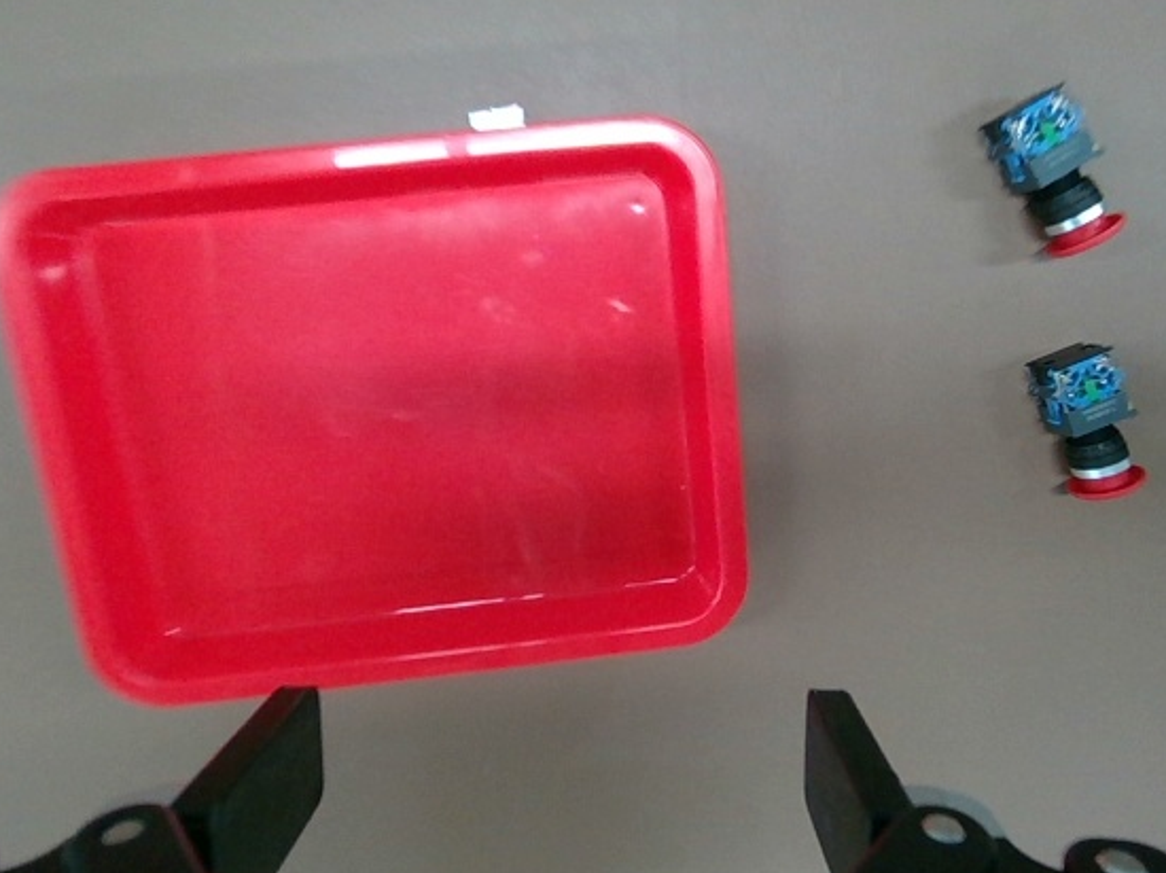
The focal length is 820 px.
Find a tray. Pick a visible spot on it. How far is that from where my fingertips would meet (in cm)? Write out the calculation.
Where the fingertips would meet: pixel (565, 707), depth ≈ 16.4 cm
Tray: pixel (60, 518), depth ≈ 39.2 cm
Ahead = object depth − fingertip depth = 39.2 − 16.4 = 22.8 cm
Right of the fingertips ≈ -25.8 cm
Down from the fingertips ≈ -0.4 cm
Total distance = √(ahead² + right² + down²) = √(22.8² + (-25.8)² + (-0.4)²) = 34.4 cm
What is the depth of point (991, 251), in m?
0.429
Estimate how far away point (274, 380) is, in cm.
41.7
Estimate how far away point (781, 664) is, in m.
0.476
